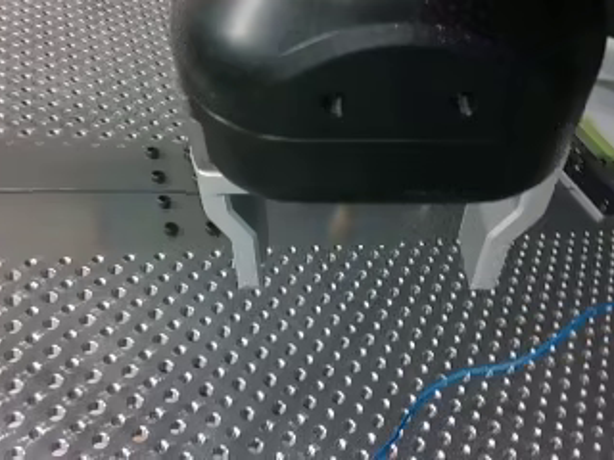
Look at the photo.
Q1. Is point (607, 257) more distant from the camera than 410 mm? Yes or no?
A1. yes

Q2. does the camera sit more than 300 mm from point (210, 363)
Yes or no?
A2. yes

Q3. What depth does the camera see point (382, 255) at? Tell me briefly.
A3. The scene depth at point (382, 255) is 474 mm.

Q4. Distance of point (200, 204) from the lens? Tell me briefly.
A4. In camera coordinates, point (200, 204) has a depth of 461 mm.

